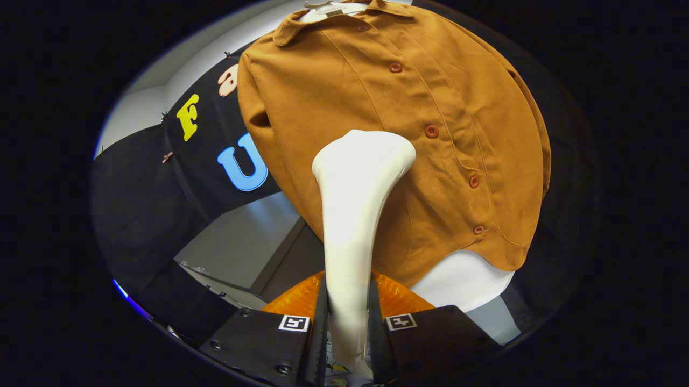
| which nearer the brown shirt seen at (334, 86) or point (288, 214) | The brown shirt seen at (334, 86) |
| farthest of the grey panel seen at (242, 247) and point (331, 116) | The grey panel seen at (242, 247) |
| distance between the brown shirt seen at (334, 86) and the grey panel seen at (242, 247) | 11.4 inches |
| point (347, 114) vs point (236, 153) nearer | Point (347, 114) |
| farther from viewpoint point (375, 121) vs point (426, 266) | Point (426, 266) |
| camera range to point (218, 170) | 32.9 inches |
